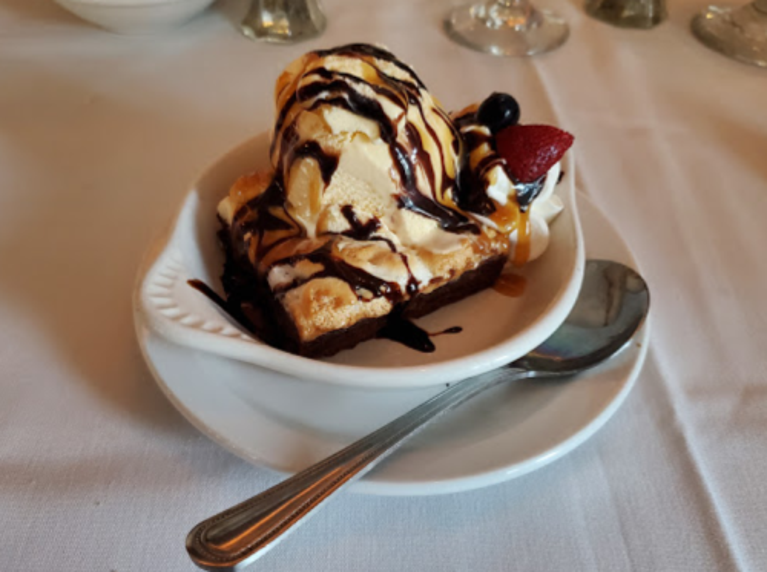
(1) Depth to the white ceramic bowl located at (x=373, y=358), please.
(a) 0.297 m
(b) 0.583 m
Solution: a
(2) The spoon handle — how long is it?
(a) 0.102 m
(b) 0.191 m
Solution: a
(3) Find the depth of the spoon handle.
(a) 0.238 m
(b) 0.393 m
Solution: a
